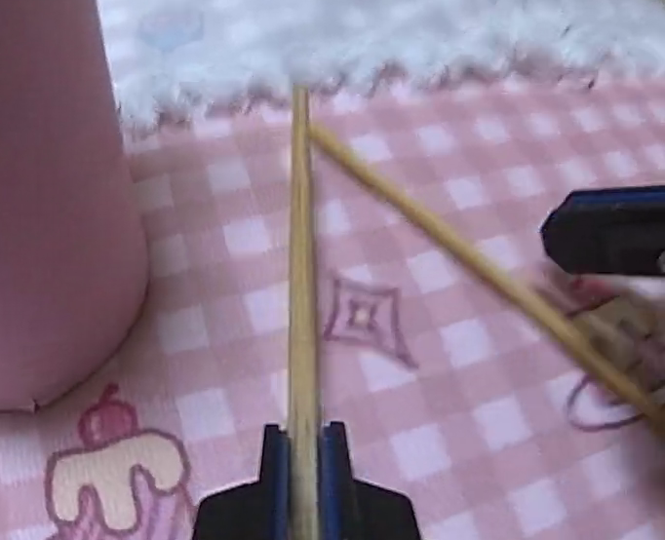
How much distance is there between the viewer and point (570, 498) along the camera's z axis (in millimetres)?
141

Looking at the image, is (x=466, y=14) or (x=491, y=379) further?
(x=466, y=14)

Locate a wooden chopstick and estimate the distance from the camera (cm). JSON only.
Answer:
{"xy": [300, 265], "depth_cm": 15.9}

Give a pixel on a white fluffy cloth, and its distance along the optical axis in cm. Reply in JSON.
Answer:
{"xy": [391, 2], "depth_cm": 24.6}

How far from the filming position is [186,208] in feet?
0.57

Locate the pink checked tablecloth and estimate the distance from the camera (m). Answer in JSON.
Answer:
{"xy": [488, 470], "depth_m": 0.143}

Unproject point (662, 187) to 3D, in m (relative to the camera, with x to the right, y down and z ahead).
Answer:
(0.082, -0.021, 0.133)

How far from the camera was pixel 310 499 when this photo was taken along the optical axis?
0.12 m

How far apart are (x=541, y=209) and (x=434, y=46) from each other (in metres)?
0.08

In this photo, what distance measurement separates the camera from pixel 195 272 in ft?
0.54

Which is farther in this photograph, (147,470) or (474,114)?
(474,114)

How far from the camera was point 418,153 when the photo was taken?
0.20 metres

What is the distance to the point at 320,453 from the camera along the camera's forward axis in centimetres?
11.7

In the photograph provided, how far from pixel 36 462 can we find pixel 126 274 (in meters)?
0.05

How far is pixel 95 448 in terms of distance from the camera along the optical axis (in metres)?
0.13

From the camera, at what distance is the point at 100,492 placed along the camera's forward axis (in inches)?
5.03

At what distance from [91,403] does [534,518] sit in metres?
0.12

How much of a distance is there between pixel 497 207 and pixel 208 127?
0.325ft

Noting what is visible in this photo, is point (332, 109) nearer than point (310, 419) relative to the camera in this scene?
No

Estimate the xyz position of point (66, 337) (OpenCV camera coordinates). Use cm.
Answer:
(-6.0, 1.5, 12.7)
